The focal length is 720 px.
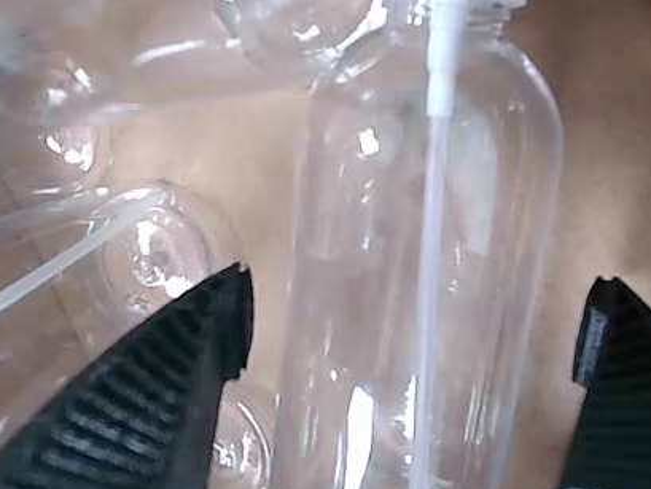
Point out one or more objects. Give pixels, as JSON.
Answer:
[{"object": "upright capped bottle", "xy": [430, 233]}]

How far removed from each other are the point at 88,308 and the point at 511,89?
0.114 meters

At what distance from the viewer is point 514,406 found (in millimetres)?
146

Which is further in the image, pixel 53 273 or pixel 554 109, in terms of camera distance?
pixel 53 273

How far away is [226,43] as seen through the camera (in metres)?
0.145

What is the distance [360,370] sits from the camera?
0.511 feet

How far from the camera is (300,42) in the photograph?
13.9 cm

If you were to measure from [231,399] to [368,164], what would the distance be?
0.067 meters

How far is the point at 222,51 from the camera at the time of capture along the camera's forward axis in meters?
0.146

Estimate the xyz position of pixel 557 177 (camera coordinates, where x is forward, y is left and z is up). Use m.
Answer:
(0.130, -0.042, 0.012)

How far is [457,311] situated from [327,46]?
2.27 inches

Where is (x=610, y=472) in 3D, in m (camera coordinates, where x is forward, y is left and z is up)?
(0.085, -0.032, -0.026)

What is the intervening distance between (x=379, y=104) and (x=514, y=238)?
0.036 metres

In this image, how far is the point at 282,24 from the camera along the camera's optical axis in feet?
0.455

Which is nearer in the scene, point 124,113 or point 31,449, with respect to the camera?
point 31,449

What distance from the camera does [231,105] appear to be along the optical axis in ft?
0.494

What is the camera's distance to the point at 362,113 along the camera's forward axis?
13.9cm

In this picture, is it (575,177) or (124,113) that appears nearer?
(575,177)
